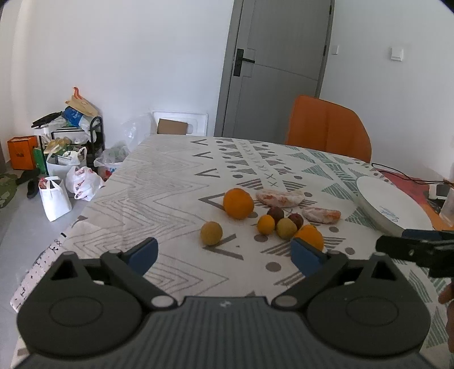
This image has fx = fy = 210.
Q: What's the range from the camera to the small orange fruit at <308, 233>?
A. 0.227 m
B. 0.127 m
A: A. 0.227 m
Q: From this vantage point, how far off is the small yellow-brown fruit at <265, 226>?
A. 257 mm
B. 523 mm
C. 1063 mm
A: A. 257 mm
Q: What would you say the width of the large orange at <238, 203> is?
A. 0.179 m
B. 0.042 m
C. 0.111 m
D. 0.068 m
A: B. 0.042 m
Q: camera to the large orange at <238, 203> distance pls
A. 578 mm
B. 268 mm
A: B. 268 mm
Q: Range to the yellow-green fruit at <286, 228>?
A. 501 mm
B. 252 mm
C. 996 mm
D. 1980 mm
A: B. 252 mm
